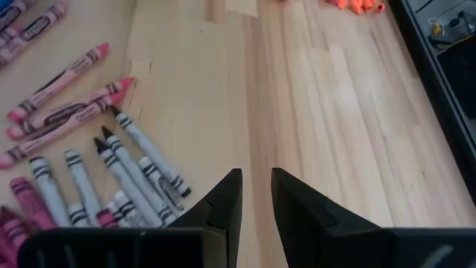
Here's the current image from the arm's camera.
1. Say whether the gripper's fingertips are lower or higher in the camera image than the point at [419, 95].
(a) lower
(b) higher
a
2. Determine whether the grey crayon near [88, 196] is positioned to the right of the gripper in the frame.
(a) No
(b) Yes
a
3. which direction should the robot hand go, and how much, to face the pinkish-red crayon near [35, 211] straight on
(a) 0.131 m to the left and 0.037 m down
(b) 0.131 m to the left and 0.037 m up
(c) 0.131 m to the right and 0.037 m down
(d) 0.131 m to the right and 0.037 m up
a
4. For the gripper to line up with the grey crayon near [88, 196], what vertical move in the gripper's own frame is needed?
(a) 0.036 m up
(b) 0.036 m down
b
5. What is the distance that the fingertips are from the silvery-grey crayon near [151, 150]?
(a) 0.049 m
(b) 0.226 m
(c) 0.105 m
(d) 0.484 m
c
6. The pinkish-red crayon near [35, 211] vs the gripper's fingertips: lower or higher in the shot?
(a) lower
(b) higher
a
